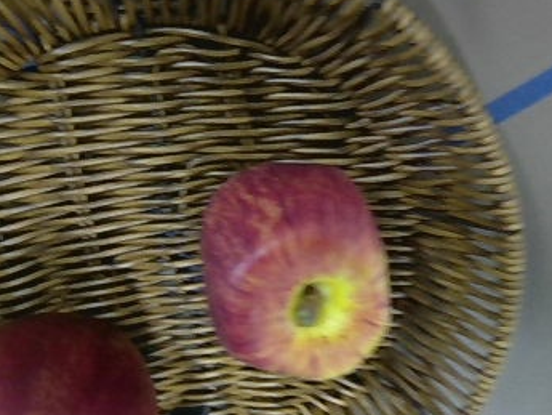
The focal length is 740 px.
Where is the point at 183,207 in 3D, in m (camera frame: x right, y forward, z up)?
(-0.035, 0.288, 0.000)

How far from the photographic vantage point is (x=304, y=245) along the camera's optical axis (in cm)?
22.5

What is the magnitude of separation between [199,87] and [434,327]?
13.4cm

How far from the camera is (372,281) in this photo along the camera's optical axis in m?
0.23

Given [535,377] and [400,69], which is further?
[535,377]

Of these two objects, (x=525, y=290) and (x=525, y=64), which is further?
(x=525, y=290)

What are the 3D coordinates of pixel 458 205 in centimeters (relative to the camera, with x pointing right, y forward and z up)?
(7.0, 27.8, 0.1)

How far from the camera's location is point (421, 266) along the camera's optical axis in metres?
0.30

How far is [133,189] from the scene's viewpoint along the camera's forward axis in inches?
11.20

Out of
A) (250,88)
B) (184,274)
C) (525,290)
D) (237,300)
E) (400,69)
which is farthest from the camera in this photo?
(525,290)

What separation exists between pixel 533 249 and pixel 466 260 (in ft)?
0.15

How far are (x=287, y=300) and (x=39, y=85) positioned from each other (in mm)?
118

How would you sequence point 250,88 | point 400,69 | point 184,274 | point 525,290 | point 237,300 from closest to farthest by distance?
point 237,300, point 400,69, point 250,88, point 184,274, point 525,290

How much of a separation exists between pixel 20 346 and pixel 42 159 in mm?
68

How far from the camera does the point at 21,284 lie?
11.69 inches

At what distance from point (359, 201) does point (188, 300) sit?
9.6 centimetres

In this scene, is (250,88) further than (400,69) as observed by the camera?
Yes

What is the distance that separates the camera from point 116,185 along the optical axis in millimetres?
283

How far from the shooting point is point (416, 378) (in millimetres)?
305

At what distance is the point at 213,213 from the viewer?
24.7cm

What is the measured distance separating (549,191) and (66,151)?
7.57 inches

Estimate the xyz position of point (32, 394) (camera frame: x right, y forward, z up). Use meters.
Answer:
(-0.075, 0.242, -0.058)

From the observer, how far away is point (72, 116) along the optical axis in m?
0.27
